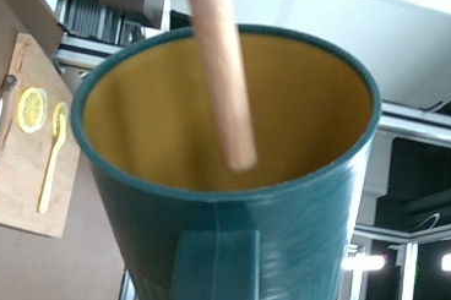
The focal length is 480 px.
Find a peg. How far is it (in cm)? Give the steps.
Location: (215, 36)
Edge pixels: (197, 41), (238, 33)
Size in the image = √((238 − 197)² + (41 − 33)²) = 42 px
Physical size ≈ 1.1 cm
Distance = focal length × physical size / size in the image = 480 × 1.1 / 42 = 12.6 cm
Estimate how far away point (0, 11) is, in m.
0.54
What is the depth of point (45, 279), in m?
0.89
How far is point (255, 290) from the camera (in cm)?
9.8
